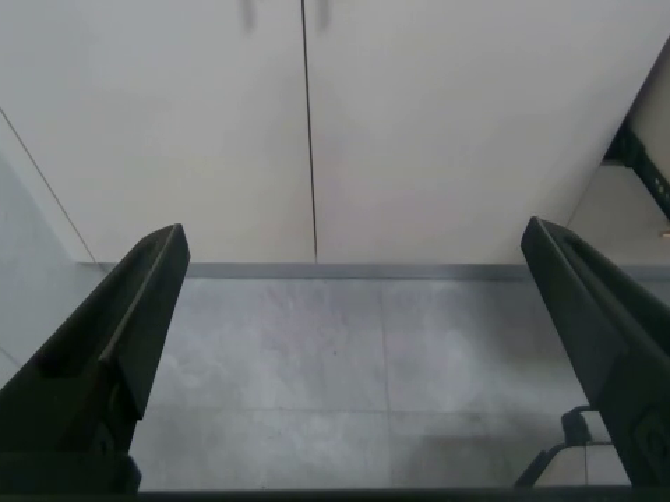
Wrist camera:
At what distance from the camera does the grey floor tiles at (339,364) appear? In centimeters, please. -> The camera is 80.0 centimeters from the grey floor tiles at (339,364).
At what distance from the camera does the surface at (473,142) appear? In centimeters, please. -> The camera is 60.5 centimeters from the surface at (473,142).
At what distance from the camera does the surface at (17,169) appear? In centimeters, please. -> The camera is 64.4 centimeters from the surface at (17,169).
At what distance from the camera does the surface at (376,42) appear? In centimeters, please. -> The camera is 50.1 centimeters from the surface at (376,42).
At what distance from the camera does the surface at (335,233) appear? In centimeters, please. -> The camera is 74.6 centimeters from the surface at (335,233).
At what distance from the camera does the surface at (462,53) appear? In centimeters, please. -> The camera is 51.0 centimeters from the surface at (462,53).
